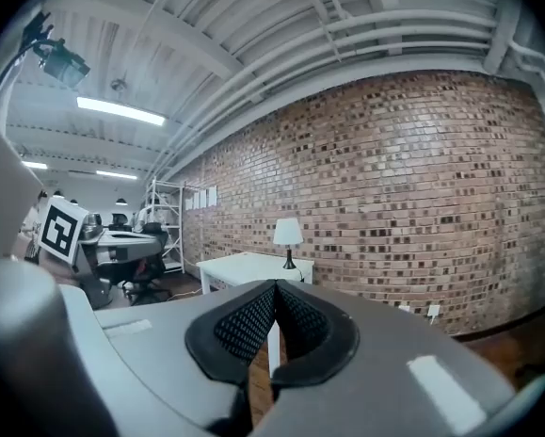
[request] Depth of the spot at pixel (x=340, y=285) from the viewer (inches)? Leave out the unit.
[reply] 40.8
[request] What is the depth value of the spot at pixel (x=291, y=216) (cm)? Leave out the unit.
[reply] 129.7
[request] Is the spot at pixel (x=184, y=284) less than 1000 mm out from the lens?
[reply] No.
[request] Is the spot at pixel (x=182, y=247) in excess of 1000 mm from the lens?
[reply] Yes.
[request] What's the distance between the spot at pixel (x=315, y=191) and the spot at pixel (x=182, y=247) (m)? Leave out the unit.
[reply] 2.890
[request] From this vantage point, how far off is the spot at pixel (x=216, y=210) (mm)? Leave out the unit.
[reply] 1990
